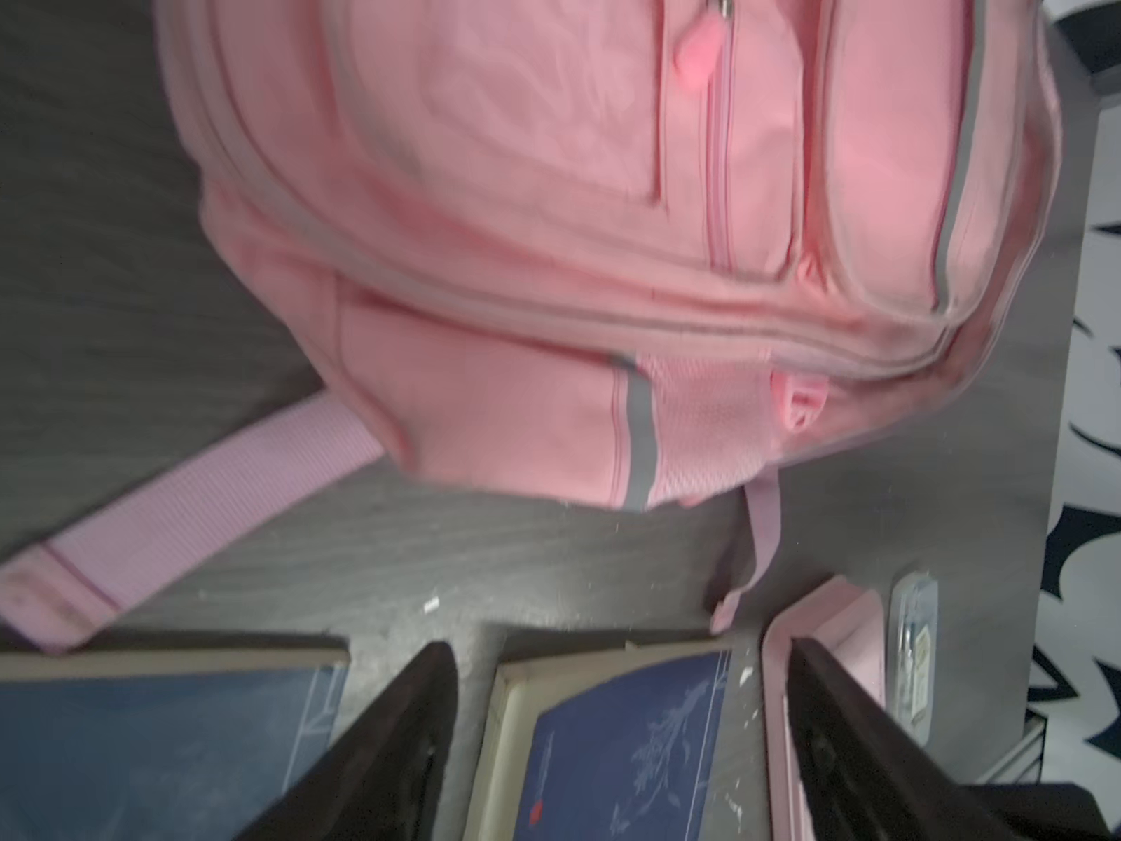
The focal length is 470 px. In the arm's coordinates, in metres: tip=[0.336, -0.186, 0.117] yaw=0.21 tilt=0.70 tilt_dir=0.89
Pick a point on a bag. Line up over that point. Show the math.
Bag: pixel (584, 254)
Going straight down, the gripper lands at: (462, 537)
Error right in the image ≈ 0.020 m
Error up in the image ≈ 0.090 m
Image right, in the arm's axes = (cos(yaw), sin(yaw)) = (cos(0.21), sin(0.21)) = (0.978, 0.208)
Image up, in the arm's axes = (-sin(yaw), cos(yaw)) = (-0.208, 0.978)
Move = error right · image right + error up · image up = 0.020 · (0.978, 0.208) + 0.090 · (-0.208, 0.978) = (0.001, 0.092) m
New position = tip + move = (0.336, -0.186) + (0.001, 0.092) = (0.337, -0.094) m
Distance to move = √(0.001² + 0.092²) = 0.092 m
Lined up already (within 0.02 m)? 0.092 ≥ 0.02, so no
